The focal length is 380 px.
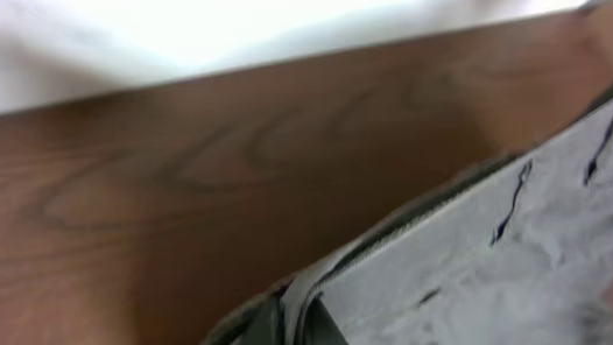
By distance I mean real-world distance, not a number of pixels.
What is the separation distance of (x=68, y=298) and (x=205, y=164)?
0.165 metres

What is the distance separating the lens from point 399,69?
537 mm

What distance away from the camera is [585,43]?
76.6 cm

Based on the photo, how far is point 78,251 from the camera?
1.007 ft

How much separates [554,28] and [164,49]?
740 millimetres

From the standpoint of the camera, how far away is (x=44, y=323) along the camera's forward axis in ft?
0.916

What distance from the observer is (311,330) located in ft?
0.237

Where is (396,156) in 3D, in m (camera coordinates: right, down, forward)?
(0.111, -0.019, 0.473)

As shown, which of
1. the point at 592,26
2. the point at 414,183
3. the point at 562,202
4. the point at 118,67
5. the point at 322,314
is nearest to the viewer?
the point at 322,314

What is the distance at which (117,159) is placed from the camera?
0.348 m

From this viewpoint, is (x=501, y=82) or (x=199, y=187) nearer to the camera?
(x=199, y=187)

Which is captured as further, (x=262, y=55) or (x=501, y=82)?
(x=501, y=82)

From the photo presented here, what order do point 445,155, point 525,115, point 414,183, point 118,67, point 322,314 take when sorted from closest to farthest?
1. point 322,314
2. point 118,67
3. point 414,183
4. point 445,155
5. point 525,115

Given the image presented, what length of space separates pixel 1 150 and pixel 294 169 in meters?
0.268

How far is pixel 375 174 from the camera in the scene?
1.477 ft

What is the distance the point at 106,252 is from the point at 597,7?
38.42 inches

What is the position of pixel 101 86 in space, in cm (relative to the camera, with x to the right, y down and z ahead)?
(-19.8, -8.3, 36.0)

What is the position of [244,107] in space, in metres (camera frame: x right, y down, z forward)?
(-0.070, -0.072, 0.421)

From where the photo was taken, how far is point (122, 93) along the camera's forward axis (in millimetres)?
377

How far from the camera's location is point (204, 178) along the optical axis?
372mm

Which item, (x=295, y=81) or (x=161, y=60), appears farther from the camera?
(x=295, y=81)

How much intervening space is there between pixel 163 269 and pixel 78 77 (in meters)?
0.189

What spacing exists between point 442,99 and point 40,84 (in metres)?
0.479
